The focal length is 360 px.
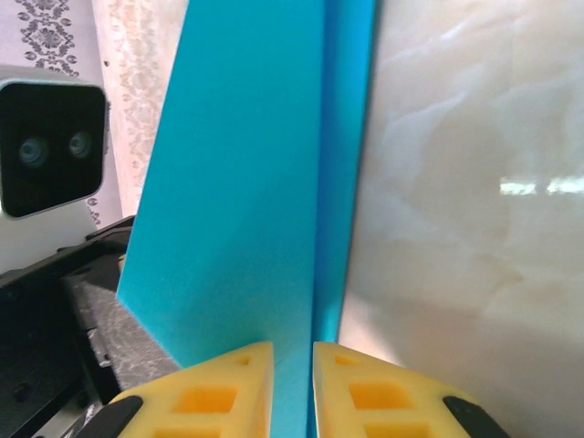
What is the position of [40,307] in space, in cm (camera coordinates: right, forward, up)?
(-7.7, 10.9, -2.6)

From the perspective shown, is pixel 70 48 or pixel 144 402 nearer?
pixel 144 402

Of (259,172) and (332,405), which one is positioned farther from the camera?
(259,172)

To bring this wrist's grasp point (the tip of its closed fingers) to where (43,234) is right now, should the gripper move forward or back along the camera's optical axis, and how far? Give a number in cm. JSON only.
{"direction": "forward", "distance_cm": 4.1}

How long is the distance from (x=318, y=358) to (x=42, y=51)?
67.7 centimetres

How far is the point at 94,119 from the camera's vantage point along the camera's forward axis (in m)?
0.116

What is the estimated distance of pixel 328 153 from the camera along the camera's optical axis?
93 mm

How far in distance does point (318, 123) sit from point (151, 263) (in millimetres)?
53

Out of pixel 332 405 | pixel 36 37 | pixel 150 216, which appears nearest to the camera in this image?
pixel 332 405

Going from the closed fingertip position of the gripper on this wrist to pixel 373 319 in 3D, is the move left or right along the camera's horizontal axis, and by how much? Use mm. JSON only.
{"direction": "right", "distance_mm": 22}

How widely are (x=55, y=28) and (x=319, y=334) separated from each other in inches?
26.37

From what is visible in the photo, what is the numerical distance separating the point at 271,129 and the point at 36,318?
0.091m

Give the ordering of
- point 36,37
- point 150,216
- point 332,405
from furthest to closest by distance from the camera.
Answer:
point 36,37 > point 150,216 > point 332,405

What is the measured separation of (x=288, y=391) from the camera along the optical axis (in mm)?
101

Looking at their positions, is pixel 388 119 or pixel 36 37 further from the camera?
pixel 36 37

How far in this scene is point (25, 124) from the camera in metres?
0.094

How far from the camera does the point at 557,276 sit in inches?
2.30

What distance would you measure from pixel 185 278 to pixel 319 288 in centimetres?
3.8

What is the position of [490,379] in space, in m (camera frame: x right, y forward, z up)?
(0.040, 0.071, -0.031)

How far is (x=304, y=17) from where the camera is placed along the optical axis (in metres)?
0.082

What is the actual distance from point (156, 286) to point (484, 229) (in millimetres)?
74

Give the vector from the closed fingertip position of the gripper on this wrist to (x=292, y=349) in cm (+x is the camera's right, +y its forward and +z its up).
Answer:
(-0.1, 0.6, 0.0)

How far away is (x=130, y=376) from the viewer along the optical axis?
0.105 metres

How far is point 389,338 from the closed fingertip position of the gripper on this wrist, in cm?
2.5

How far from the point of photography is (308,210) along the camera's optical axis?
92 millimetres

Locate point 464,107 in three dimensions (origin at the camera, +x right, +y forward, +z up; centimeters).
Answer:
(3.3, 6.8, 2.2)

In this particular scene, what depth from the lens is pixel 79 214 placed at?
5.83 inches
